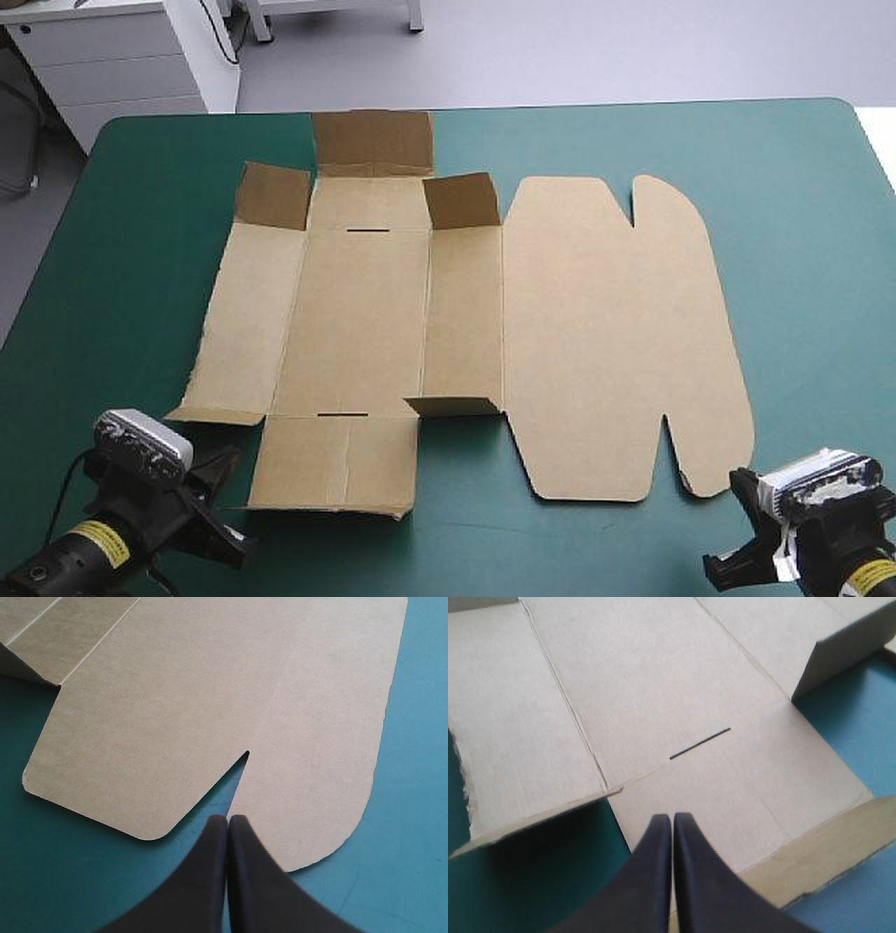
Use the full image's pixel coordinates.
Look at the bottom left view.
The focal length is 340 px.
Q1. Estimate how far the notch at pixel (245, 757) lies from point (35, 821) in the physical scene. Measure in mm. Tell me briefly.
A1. I get 162 mm.

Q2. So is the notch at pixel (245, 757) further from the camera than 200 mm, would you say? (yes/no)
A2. yes

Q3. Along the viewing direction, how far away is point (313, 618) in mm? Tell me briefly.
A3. It's roughly 382 mm from the lens.

